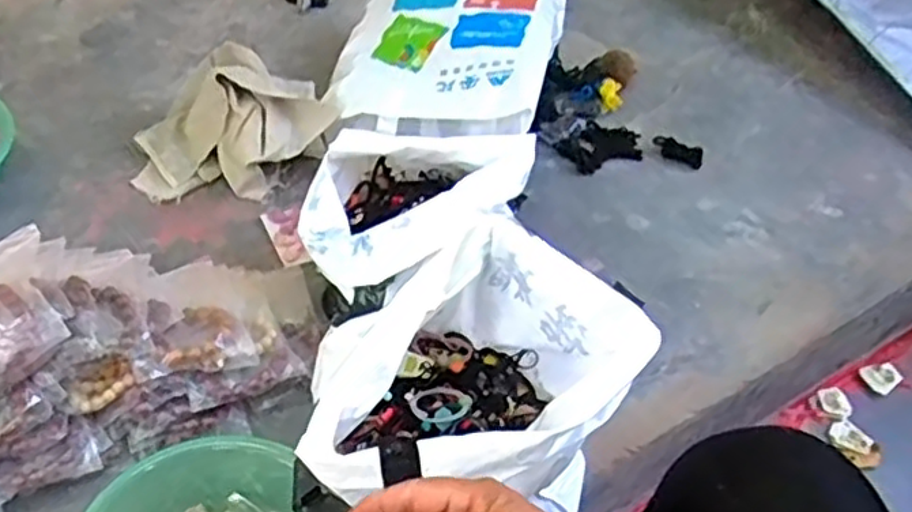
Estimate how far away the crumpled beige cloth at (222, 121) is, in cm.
98.4
